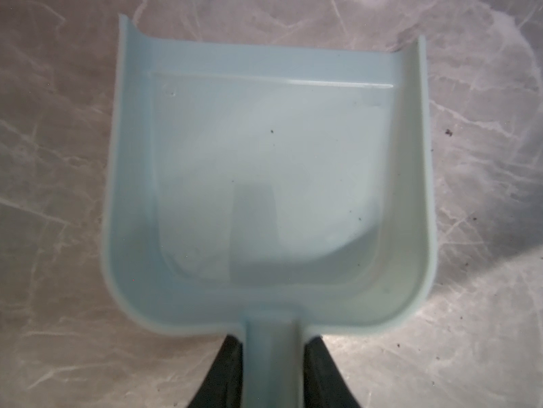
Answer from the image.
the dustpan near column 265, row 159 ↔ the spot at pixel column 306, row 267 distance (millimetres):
51
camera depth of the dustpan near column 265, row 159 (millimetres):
106
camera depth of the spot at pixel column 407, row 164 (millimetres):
109
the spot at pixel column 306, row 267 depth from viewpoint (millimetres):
108
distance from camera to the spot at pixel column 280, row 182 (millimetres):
107
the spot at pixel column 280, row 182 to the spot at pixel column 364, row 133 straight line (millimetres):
46
